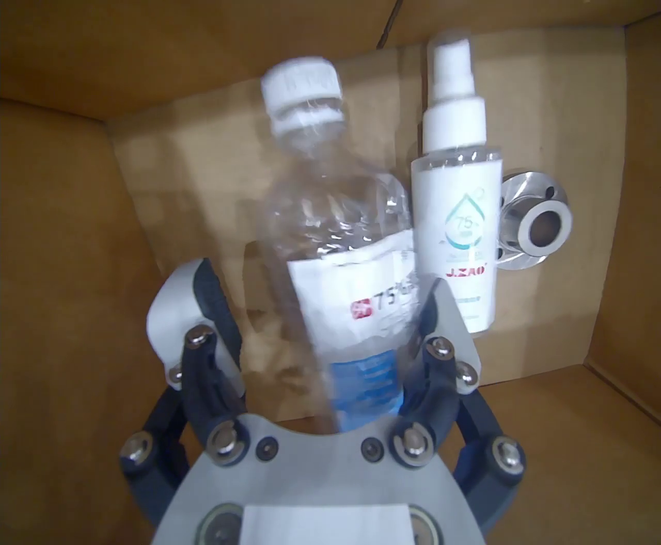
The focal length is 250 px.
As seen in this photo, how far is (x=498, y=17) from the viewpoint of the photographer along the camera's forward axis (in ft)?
0.376

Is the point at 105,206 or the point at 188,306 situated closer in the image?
the point at 188,306

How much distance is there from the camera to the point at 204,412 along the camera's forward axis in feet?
0.214

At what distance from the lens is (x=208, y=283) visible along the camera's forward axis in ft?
0.352

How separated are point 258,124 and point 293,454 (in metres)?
0.155

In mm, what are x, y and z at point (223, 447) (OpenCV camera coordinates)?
(-23, 40, 55)

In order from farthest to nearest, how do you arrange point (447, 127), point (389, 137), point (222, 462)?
point (389, 137)
point (447, 127)
point (222, 462)

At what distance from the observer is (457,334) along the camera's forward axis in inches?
3.68

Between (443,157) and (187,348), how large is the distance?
14.4 cm

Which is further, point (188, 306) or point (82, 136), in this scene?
point (82, 136)

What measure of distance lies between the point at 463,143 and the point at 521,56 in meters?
0.076

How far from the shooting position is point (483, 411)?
0.240 ft

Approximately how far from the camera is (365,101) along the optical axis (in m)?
0.136

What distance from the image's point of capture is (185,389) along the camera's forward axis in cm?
7.0

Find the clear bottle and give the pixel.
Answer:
[331,216]

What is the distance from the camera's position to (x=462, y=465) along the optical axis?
6.9cm

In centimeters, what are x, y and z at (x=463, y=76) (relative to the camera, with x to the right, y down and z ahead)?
(7.1, -10.0, 11.7)
